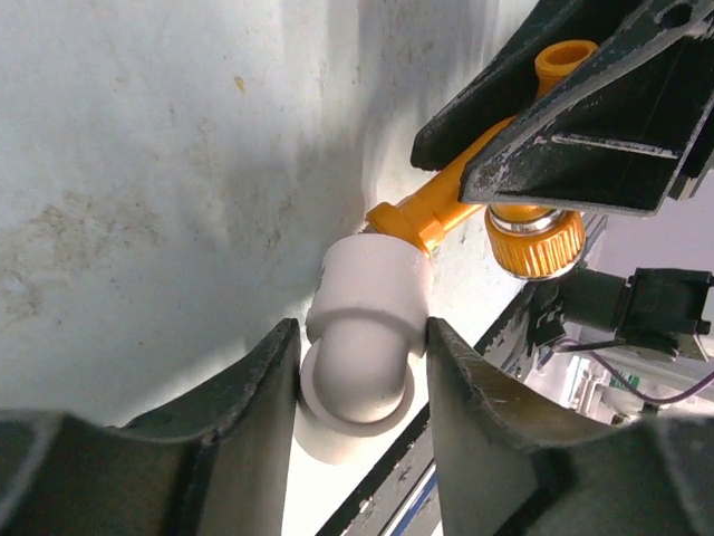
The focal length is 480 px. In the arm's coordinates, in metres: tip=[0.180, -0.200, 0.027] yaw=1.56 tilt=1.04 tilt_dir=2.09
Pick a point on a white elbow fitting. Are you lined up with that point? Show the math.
White elbow fitting: pixel (366, 321)
Going straight down, the gripper lands at: (303, 304)
Offset right in the picture: about -0.011 m, ignoring height (the point only appears right of the landing spot because of the viewpoint)
Offset up in the picture: about 0.010 m, ignoring height (the point only appears below the landing spot because of the viewpoint)
Picture right, in the arm's axes = (cos(yaw), sin(yaw)) = (cos(1.56), sin(1.56)) = (0.011, 1.000)
Picture up, in the arm's axes = (-sin(yaw), cos(yaw)) = (-1.000, 0.011)
Move = offset right * picture right + offset up * picture up = -0.011 * (0.011, 1.000) + 0.010 * (-1.000, 0.011) = (-0.010, -0.011) m
Target = tip + move = (0.180, -0.200) + (-0.010, -0.011) = (0.170, -0.211) m
Distance to move = sqrt((-0.010)^2 + (-0.011)^2) = 0.015 m
Lined up (within 0.02 m)? 0.015 < 0.02, so yes
